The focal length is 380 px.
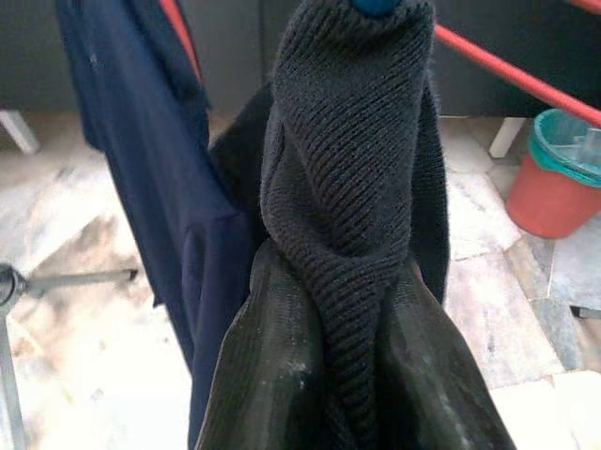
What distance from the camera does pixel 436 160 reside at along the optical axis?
0.295 ft

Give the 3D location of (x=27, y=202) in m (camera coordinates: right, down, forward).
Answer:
(-0.805, -0.069, 1.096)

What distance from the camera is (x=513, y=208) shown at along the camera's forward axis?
104.4cm

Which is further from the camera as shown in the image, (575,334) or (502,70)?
(575,334)

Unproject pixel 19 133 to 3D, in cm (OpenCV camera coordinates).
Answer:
(-87.3, -28.3, 115.4)

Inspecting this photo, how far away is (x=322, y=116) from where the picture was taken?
6.3cm

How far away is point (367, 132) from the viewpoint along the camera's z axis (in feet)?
0.206

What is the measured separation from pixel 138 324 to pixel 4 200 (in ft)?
2.088

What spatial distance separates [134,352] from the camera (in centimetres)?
80.9

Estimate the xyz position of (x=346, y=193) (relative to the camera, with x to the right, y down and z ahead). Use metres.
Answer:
(0.007, -0.005, 0.063)

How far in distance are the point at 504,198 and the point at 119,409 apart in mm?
1132

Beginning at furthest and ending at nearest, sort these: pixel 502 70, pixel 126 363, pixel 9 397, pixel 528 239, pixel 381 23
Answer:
pixel 528 239
pixel 126 363
pixel 9 397
pixel 502 70
pixel 381 23

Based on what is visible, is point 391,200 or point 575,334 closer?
point 391,200

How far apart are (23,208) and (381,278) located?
4.277 feet

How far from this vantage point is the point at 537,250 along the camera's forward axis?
1008 mm

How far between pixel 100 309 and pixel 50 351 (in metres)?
0.122

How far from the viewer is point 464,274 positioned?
3.117ft

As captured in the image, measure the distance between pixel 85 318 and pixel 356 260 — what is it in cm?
96.6

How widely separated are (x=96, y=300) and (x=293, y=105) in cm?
97.8

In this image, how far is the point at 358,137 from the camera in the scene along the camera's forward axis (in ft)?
0.206

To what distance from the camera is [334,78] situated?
6.3 centimetres

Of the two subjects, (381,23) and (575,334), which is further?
(575,334)

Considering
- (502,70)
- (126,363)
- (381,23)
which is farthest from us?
(126,363)
